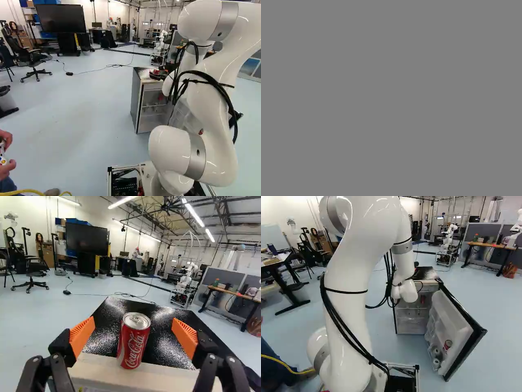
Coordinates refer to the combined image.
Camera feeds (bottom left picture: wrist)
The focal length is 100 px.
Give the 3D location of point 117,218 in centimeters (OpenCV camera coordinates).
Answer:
(-102.1, -485.8, 582.4)

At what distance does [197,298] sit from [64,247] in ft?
19.55

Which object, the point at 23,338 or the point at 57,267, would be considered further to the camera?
the point at 57,267

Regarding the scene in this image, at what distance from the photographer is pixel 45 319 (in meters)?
1.41

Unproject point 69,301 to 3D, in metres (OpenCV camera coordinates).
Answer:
(-1.322, 0.061, 1.997)

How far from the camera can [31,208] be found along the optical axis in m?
3.61

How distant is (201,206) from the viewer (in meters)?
4.72

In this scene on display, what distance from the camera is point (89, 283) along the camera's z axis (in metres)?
3.41

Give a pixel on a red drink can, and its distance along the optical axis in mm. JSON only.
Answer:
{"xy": [133, 341], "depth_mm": 181}

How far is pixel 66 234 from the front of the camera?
3459 millimetres

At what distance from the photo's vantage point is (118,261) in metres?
7.56

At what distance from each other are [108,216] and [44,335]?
6.72 m

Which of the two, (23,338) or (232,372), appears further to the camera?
(23,338)

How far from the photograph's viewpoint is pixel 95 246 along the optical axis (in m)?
3.53

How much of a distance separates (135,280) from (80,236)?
2.91m

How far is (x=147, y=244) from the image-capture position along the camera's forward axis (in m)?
7.66

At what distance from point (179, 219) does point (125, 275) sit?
4.90m

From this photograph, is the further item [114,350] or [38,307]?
[38,307]
